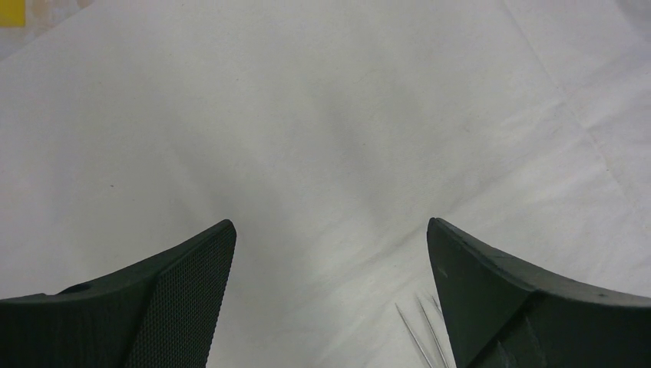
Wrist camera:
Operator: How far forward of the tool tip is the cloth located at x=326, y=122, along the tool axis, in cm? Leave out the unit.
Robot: 12.9
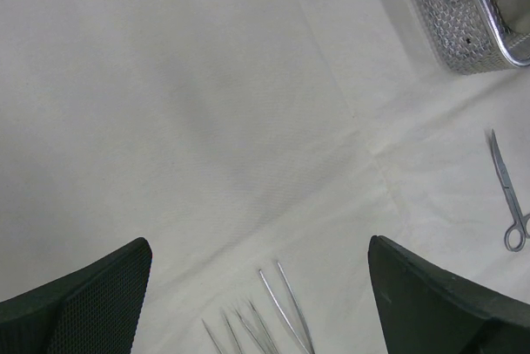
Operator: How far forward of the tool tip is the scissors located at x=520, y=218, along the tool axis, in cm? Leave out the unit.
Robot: 16.0
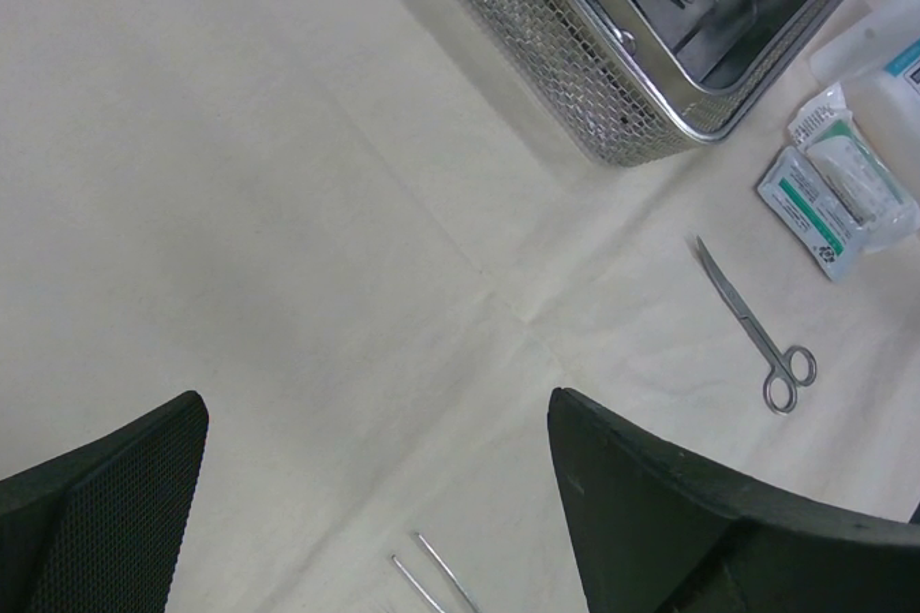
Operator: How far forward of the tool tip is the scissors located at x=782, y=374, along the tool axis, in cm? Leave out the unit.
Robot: 14.9
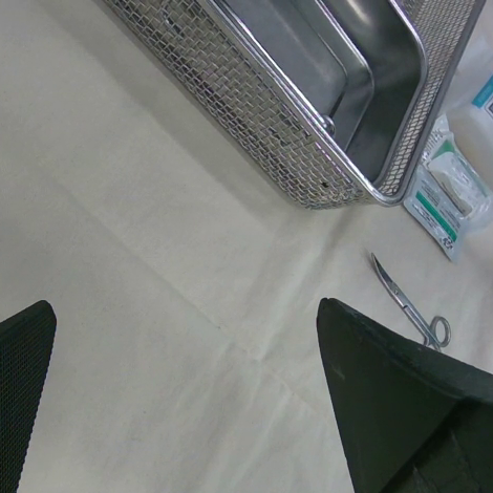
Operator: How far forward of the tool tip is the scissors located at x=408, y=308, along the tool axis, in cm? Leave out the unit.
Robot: 13.3
